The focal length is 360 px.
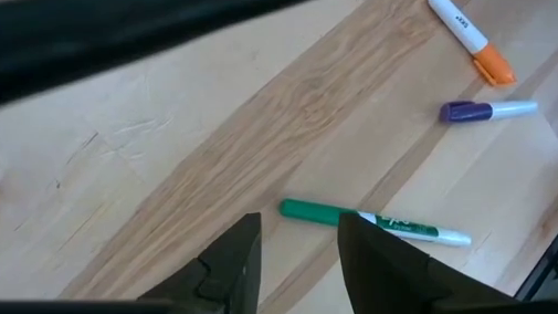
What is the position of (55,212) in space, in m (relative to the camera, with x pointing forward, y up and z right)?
(0.162, -0.026, -0.104)

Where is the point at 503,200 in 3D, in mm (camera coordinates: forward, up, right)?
(259, -32, 162)

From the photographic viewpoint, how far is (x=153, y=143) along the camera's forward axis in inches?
7.04

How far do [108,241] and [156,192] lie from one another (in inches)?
1.26

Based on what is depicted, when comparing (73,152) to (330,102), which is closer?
(73,152)

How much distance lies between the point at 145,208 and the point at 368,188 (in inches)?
5.11

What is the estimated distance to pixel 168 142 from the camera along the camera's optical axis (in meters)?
0.181

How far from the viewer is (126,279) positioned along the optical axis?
0.172 meters

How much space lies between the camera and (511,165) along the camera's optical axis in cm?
26.3

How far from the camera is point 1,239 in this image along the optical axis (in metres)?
0.154

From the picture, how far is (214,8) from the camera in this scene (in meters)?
0.191

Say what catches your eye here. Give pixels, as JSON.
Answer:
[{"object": "green-capped marker", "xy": [380, 221]}]

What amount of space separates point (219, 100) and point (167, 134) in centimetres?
3.3

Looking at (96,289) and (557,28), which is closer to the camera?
(96,289)

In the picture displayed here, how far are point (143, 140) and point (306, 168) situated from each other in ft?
0.296

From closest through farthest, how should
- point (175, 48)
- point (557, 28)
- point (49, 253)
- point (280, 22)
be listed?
point (49, 253)
point (175, 48)
point (280, 22)
point (557, 28)

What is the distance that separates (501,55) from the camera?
0.264m

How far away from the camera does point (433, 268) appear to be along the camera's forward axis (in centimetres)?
7.0
